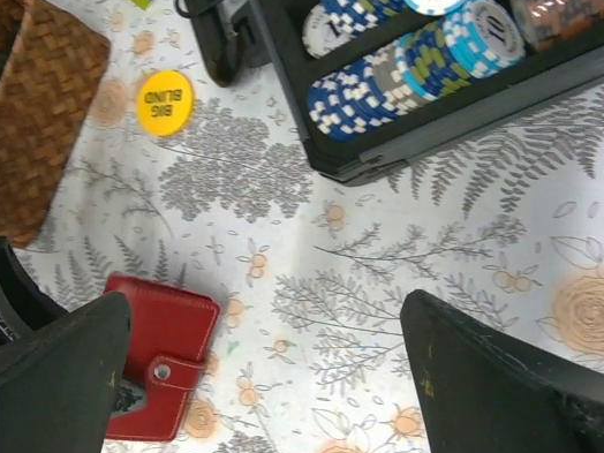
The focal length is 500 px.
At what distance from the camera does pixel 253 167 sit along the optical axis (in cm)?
34.6

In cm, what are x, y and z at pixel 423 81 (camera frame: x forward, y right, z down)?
(25.3, 6.0, -7.2)

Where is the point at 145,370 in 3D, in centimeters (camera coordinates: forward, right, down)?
(30.7, -9.9, 9.1)

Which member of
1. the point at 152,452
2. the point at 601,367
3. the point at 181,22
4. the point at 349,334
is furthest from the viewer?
the point at 181,22

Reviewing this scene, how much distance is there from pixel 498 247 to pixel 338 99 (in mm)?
123

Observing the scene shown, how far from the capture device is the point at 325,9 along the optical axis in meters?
0.275

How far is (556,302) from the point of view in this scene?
27.7 cm

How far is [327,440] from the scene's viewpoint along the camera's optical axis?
30.8cm

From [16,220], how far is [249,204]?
0.633 ft

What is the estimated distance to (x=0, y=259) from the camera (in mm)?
271

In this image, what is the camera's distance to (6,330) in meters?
0.233

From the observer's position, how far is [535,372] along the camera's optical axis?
86 mm

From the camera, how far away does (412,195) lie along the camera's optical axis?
0.308m

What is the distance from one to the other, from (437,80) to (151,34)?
9.53 inches

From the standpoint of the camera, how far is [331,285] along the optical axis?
0.319m

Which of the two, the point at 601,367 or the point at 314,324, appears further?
the point at 314,324

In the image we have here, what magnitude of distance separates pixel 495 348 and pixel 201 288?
0.274 meters

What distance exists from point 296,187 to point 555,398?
26.8cm

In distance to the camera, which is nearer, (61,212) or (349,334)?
(349,334)

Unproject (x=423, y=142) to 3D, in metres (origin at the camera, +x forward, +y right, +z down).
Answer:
(0.269, 0.064, -0.044)

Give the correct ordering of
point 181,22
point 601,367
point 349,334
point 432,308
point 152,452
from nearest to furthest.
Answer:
point 432,308 → point 601,367 → point 349,334 → point 152,452 → point 181,22

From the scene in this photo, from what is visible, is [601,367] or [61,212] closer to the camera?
[601,367]

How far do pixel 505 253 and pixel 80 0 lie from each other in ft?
1.283
